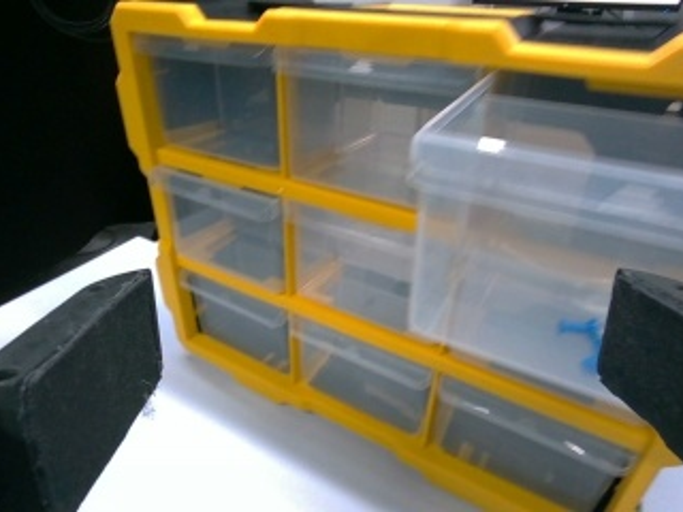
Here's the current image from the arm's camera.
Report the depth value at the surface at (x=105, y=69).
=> That's 1416 millimetres.
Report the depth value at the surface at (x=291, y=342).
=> That's 377 millimetres.
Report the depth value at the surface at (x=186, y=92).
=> That's 325 millimetres.
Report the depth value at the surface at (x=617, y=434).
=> That's 254 millimetres.
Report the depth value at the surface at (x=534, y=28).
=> That's 240 millimetres.
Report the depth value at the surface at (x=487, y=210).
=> That's 143 millimetres.
